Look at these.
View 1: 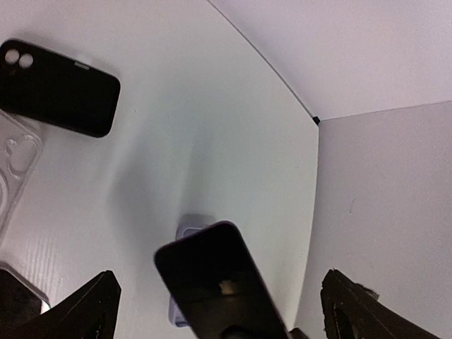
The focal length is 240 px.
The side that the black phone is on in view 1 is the left.
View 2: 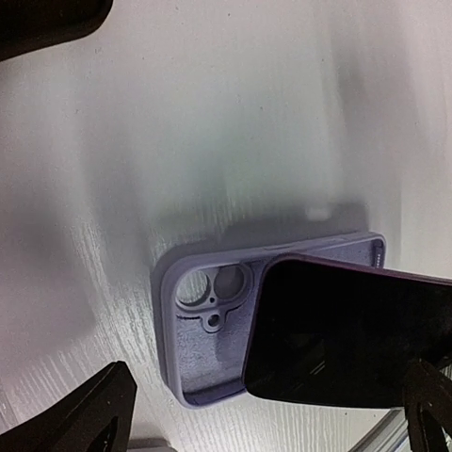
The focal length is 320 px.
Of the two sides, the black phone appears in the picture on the right.
